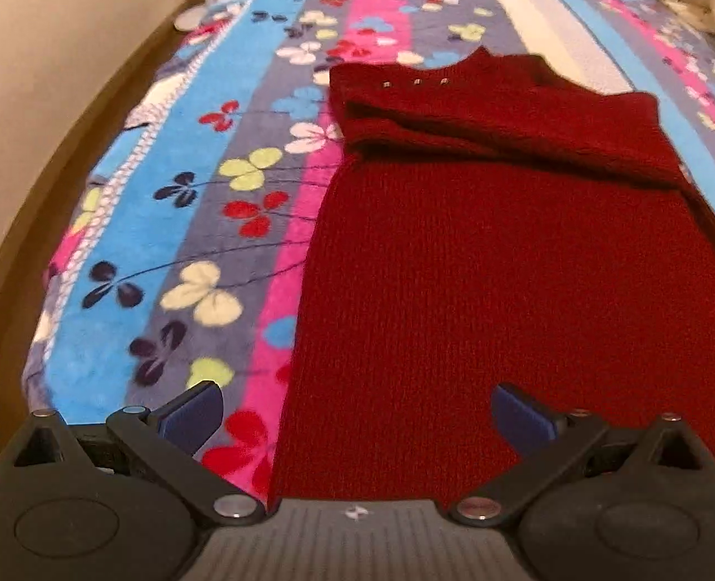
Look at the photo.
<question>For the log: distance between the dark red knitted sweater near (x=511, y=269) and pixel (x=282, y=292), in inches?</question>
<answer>7.7 inches.</answer>
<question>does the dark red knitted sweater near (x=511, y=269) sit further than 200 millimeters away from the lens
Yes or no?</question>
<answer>Yes.</answer>
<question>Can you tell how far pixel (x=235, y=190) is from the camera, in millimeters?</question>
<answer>404 millimeters.</answer>
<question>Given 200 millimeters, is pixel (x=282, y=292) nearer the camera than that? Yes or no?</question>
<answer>No.</answer>
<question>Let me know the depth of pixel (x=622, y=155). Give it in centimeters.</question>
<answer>38.5 centimeters.</answer>
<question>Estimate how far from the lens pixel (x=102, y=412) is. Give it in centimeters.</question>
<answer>28.9 centimeters.</answer>
